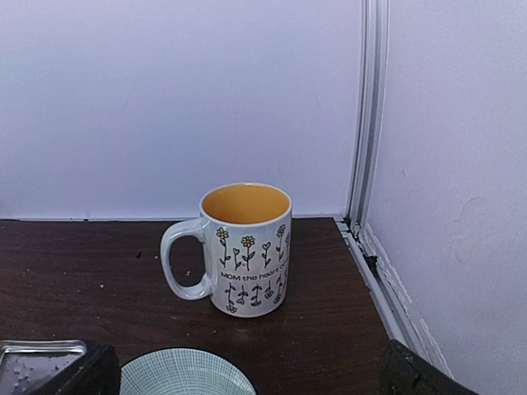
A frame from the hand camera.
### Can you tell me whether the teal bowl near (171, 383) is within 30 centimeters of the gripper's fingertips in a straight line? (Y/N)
Y.

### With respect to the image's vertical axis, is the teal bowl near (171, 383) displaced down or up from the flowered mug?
Down.

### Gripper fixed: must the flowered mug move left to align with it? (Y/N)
Y.

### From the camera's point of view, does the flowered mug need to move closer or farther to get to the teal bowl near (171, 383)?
Closer.

